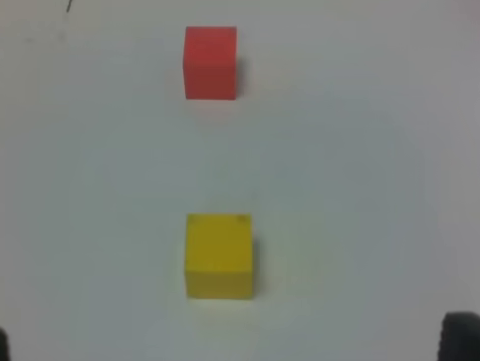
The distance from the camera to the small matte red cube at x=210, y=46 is 45.6 centimetres.
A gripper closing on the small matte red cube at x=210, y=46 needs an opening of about 3.9 centimetres.
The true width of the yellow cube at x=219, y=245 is 3.9 centimetres.
